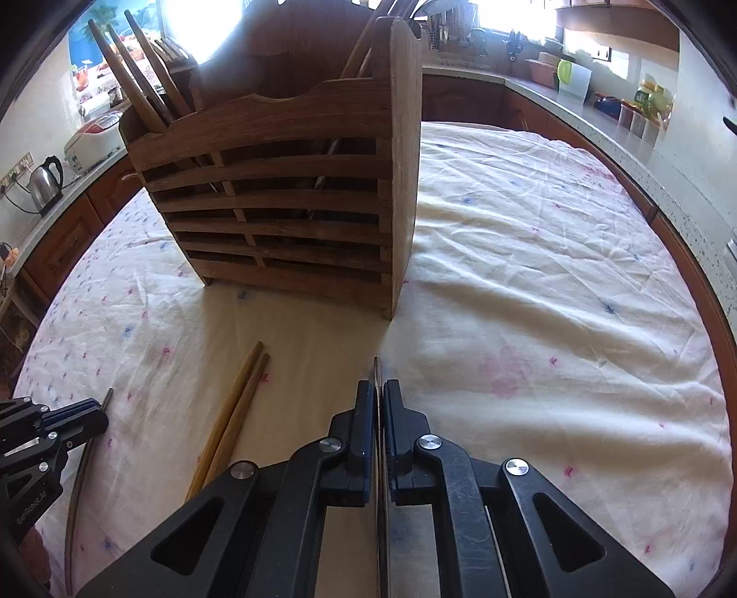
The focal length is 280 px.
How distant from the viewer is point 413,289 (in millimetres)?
164

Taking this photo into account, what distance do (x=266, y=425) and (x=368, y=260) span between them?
0.296 ft

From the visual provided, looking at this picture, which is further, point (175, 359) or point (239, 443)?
point (175, 359)

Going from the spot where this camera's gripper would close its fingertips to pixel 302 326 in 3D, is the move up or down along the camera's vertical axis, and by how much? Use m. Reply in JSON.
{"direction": "up", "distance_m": 0.031}

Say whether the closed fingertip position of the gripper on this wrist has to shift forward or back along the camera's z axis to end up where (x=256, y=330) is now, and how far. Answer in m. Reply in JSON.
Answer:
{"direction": "forward", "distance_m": 0.023}

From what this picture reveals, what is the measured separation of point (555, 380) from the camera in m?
0.123

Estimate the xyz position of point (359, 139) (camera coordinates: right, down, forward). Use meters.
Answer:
(-0.005, -0.059, 0.081)

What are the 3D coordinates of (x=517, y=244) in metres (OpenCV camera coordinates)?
(0.103, -0.052, 0.183)

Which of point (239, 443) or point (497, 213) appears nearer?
point (239, 443)

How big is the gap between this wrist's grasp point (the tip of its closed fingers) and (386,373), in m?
0.011

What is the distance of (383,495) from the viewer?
100 mm

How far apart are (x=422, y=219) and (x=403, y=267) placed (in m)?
0.068

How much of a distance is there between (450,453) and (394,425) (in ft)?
0.073

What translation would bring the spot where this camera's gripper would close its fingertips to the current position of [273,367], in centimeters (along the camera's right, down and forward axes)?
(-5.3, -1.0, 0.9)

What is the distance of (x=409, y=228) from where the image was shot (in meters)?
0.151

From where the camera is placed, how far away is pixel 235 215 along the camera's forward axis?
12.2cm

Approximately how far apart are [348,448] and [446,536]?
0.041 metres

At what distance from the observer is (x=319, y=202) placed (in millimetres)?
103

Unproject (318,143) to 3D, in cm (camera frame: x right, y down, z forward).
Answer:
(-1.9, -6.0, 8.4)

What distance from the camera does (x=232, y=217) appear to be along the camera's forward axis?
0.123 metres

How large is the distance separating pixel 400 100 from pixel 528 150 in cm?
33.7

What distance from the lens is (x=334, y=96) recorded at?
67 millimetres

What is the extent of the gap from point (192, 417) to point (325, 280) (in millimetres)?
104

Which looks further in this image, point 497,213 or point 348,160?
point 497,213

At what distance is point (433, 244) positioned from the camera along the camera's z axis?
18.5cm

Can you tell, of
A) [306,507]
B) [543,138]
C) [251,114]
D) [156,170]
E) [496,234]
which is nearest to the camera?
[306,507]

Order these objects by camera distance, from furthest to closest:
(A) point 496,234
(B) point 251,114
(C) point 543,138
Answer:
(C) point 543,138 → (A) point 496,234 → (B) point 251,114
